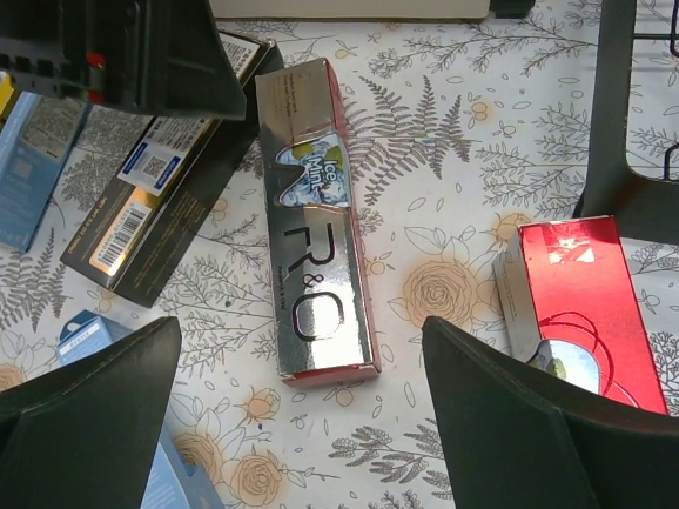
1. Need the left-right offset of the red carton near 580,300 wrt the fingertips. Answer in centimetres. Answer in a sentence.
The lateral shift required before the jaws line up with the red carton near 580,300 is 11.9 cm to the right.
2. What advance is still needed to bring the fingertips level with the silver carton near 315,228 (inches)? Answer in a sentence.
Counting only the direction the gripper points, the silver carton near 315,228 is ahead of the jaw tips by 3.6 in.
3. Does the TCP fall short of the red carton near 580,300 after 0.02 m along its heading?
Yes.
